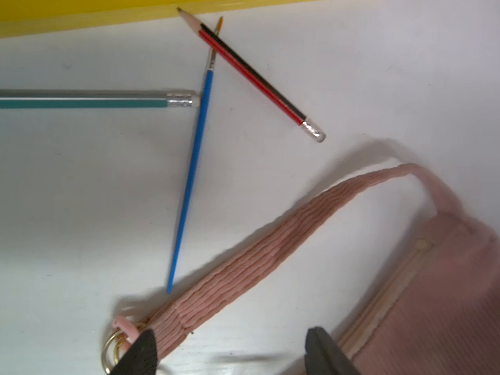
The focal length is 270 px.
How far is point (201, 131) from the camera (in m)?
0.165
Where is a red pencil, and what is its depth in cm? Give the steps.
Pixel: (201, 29)
Opposite edges: (177, 7), (323, 139)
Apparent size = √((323 - 177)² + (139 - 7)²) = 197 px
Real size ≈ 12.1 cm
Distance from the camera = focal length × real size / apparent size = 270 × 12.1 / 197 = 16.6 cm
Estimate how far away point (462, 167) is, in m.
0.229
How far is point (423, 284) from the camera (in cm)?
18.1
